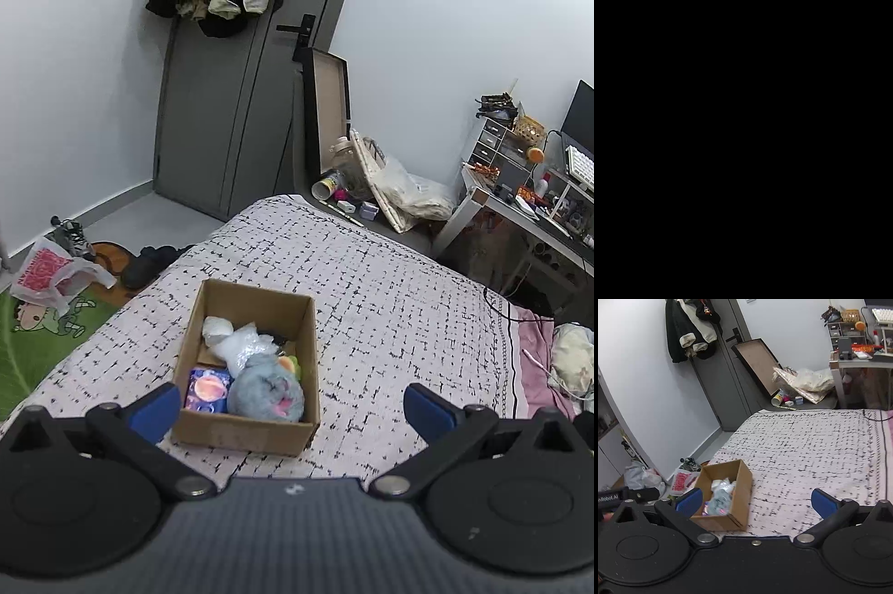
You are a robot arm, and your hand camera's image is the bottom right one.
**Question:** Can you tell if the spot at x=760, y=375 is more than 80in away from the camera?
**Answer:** no

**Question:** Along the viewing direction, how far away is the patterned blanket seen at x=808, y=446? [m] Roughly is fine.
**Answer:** I'd estimate 0.57m.

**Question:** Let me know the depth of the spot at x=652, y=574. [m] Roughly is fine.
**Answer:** About 0.03m.

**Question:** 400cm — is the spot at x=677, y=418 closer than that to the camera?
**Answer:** yes

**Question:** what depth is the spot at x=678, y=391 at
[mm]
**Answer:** Close to 1522mm.

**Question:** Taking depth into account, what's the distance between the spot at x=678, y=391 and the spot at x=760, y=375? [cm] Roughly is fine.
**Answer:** Close to 93cm.

